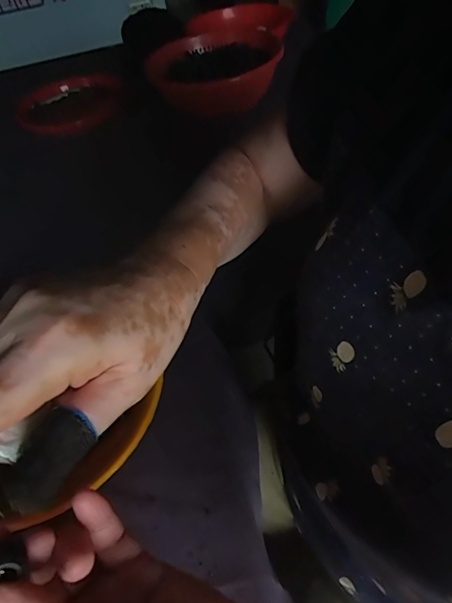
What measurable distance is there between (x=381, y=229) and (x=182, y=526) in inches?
10.88

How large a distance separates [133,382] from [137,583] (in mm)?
88

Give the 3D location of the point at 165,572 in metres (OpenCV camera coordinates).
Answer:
(-0.027, 0.122, 0.177)

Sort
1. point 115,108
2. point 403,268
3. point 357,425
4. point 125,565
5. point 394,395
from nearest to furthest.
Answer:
1. point 125,565
2. point 403,268
3. point 394,395
4. point 357,425
5. point 115,108

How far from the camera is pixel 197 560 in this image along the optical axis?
30.6 cm

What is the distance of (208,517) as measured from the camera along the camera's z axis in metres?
0.33

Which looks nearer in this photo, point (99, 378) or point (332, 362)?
point (99, 378)

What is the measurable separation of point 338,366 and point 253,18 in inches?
35.91

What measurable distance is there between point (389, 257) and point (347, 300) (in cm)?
3.9

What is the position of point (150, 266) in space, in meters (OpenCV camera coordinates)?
(-0.039, -0.018, 0.204)

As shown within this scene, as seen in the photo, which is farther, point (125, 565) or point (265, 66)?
point (265, 66)

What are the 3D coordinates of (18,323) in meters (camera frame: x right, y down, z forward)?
(-0.081, 0.008, 0.154)

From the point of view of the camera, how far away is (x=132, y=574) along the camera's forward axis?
0.17 meters

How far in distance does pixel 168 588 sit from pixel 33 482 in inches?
3.22

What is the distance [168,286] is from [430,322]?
0.13m

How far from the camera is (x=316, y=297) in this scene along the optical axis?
0.26 meters

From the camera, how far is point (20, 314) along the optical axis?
155 millimetres

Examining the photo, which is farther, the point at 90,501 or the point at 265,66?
the point at 265,66

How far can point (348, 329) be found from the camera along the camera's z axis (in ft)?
0.80

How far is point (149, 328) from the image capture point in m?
0.18

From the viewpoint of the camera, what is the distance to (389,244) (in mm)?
207

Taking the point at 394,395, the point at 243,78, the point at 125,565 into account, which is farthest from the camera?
the point at 243,78

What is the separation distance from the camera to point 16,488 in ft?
0.43
